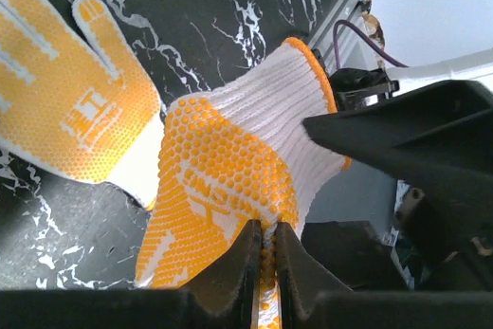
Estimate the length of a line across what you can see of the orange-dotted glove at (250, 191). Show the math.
Physical size ~ 6.8 cm
Edge pixels: (160, 159), (306, 212)
Apparent size = sqrt((306 - 160)**2 + (212 - 159)**2) = 155 px
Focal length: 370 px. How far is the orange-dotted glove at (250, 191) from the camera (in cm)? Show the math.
Distance = focal length * physical size / apparent size = 370 * 6.8 / 155 = 16.2 cm
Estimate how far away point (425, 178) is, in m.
0.141
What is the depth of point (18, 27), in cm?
26.3
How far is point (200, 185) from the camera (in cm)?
15.3
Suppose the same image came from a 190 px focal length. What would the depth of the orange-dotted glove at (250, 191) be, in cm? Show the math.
Distance = focal length * physical size / apparent size = 190 * 6.8 / 155 = 8.3 cm
